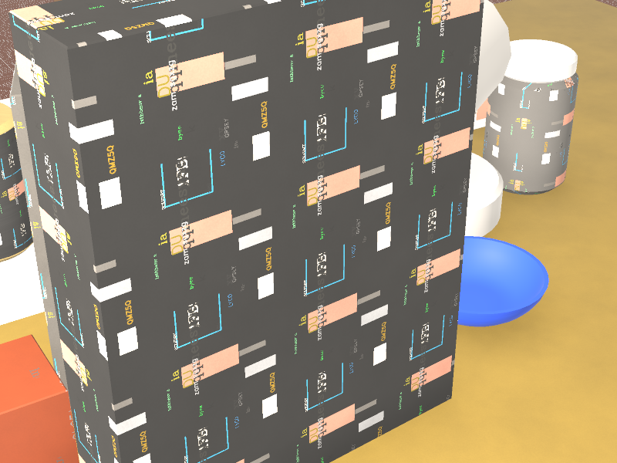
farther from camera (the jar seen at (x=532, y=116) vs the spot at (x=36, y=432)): jar seen at (x=532, y=116)
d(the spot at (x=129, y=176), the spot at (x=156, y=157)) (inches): 0.6
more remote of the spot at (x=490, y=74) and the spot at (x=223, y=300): spot at (x=490, y=74)
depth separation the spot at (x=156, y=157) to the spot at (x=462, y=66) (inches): 3.7
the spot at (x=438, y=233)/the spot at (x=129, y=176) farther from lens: spot at (x=438, y=233)
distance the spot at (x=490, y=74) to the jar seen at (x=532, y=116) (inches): 3.3
